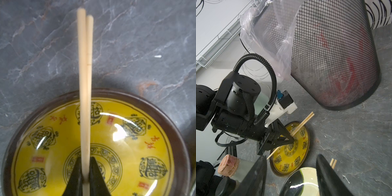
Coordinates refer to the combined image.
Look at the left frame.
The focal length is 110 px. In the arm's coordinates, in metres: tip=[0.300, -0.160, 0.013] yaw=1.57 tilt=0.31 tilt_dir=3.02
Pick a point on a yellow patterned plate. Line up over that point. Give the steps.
Yellow patterned plate: at (124, 152)
Where the gripper would land: (85, 161)
Offset right in the image: about 0.036 m
Offset up in the image: about 0.004 m
Image right, in the arm's axes = (cos(yaw), sin(yaw)) = (cos(1.57), sin(1.57)) = (0.001, 1.000)
Image up, in the arm's axes = (-sin(yaw), cos(yaw)) = (-1.000, 0.001)
Move = offset right * image right + offset up * image up = 0.036 * (0.001, 1.000) + 0.004 * (-1.000, 0.001) = (-0.004, 0.036) m
Goal = tip + move = (0.300, -0.160) + (-0.004, 0.036) = (0.296, -0.124) m
Length of the move = sqrt((-0.004)^2 + 0.036^2) = 0.036 m
Lined up already (within 0.02 m)? 0.036 >= 0.02, so no
